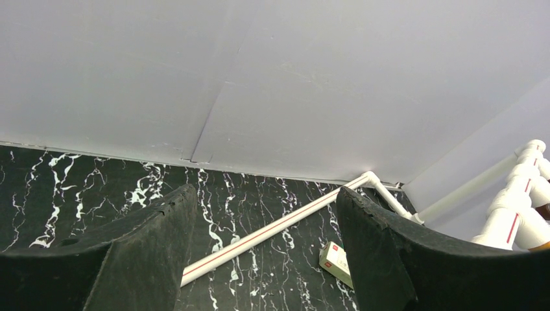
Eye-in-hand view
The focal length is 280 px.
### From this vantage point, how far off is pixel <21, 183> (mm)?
about 468 mm

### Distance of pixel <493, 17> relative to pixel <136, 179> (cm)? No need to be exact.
about 79 cm

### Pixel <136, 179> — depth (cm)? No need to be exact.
about 57 cm

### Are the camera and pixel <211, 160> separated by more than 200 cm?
no

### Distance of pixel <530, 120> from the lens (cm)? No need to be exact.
about 73 cm

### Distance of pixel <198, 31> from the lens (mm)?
about 441 mm

